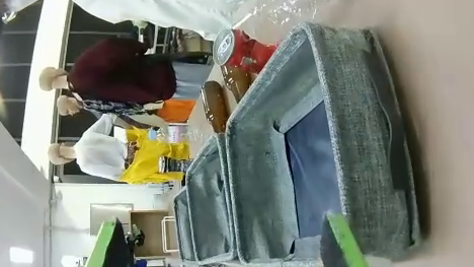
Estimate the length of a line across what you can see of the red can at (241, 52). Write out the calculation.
Real span ≈ 4.4 cm
Edge pixels: (235, 66), (248, 37)
Span in the image = sqrt((248 - 235)^2 + (66 - 37)^2) = 32 px
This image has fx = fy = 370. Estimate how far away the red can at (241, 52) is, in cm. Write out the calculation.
Distance = focal length * real span / span in the image = 370 * 4.4 / 32 = 50.9 cm
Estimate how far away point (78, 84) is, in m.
2.11
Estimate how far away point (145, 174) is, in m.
2.67
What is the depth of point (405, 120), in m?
0.31
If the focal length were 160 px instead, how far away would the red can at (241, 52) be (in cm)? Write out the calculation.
Distance = focal length * real span / span in the image = 160 * 4.4 / 32 = 22.0 cm
